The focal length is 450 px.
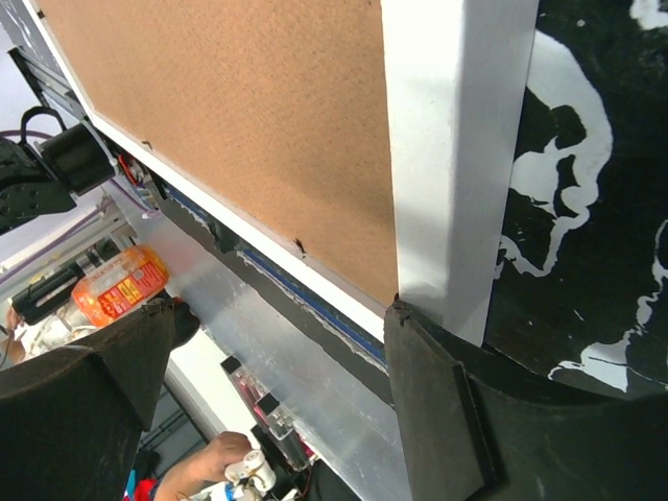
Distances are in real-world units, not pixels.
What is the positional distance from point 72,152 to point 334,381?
1.079 ft

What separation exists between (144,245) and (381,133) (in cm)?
74.1

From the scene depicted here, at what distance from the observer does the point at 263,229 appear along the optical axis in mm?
217

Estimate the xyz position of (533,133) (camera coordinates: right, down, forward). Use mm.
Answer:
(46, -27, 108)

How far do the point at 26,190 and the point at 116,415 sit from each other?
0.39 meters

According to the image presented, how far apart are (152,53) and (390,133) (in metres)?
0.15

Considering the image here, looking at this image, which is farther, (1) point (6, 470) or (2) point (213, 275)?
(2) point (213, 275)

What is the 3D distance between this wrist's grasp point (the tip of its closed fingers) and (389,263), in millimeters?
42

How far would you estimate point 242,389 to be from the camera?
815 millimetres

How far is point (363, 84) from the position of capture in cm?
12.0

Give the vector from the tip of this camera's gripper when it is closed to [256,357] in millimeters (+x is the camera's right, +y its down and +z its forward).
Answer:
(-86, 125, 452)

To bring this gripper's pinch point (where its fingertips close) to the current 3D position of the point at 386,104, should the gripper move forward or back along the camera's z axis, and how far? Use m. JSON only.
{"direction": "back", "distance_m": 0.030}

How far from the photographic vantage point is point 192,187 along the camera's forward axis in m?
0.26

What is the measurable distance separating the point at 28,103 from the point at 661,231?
792mm

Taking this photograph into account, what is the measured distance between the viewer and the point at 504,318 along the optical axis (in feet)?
0.51

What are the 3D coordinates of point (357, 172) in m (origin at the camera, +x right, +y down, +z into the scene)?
(0.007, -0.024, 0.143)

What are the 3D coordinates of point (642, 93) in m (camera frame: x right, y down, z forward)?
(0.057, -0.029, 0.088)

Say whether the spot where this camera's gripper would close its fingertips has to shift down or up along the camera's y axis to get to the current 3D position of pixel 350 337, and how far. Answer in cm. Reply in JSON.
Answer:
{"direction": "down", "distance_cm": 3.4}

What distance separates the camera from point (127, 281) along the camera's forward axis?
29.20 inches

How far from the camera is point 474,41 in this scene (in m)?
0.09

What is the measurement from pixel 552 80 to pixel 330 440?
1.773ft

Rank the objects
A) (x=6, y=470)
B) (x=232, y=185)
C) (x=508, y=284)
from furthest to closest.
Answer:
(x=232, y=185), (x=508, y=284), (x=6, y=470)

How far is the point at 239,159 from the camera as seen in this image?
0.20 metres

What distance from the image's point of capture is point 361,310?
18.2 centimetres

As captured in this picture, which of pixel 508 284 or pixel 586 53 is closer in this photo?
pixel 586 53

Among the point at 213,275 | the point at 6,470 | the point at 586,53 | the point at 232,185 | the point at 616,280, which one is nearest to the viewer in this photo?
the point at 6,470

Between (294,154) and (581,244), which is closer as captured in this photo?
(581,244)
